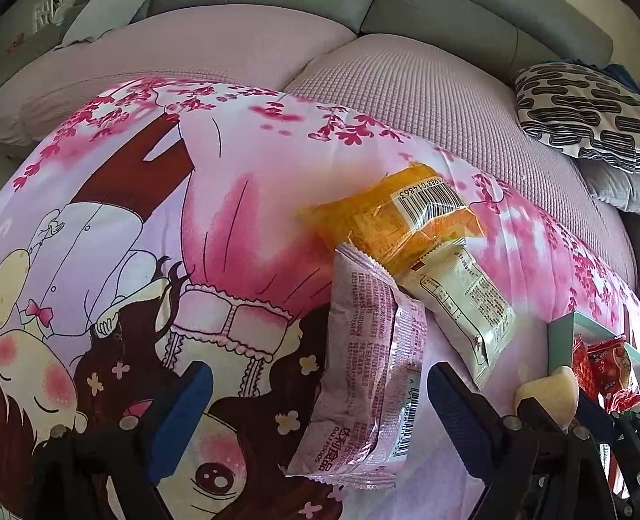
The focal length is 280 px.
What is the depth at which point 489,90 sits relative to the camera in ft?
1.254

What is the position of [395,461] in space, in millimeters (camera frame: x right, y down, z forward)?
(32, 84, 92)

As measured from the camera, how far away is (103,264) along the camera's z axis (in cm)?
12.5

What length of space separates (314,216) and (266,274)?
4.2cm

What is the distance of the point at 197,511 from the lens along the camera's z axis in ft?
0.276

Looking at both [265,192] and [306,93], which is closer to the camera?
[265,192]

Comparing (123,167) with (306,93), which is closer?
(123,167)

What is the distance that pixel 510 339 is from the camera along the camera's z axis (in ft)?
0.513

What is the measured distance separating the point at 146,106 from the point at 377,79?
0.899 ft

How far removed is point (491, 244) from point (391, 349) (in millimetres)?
152

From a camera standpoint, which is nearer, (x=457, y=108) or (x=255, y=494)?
(x=255, y=494)

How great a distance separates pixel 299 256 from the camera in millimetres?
156

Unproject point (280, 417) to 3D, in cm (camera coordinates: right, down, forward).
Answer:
(-1.9, 7.4, 11.7)

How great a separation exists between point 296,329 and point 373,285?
49mm

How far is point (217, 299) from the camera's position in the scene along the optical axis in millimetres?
136

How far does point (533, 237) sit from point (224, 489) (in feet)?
0.998

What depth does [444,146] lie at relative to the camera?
0.266 metres

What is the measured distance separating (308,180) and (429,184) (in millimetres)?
80

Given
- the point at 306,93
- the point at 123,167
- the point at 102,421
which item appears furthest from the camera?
the point at 306,93

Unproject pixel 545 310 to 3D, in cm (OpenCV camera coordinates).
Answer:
(18.9, 3.6, 17.5)

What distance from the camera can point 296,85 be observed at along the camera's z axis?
12.28 inches

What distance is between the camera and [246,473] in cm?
9.9

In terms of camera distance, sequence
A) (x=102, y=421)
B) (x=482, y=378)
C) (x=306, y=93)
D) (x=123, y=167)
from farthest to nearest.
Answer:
(x=306, y=93) > (x=123, y=167) > (x=482, y=378) > (x=102, y=421)
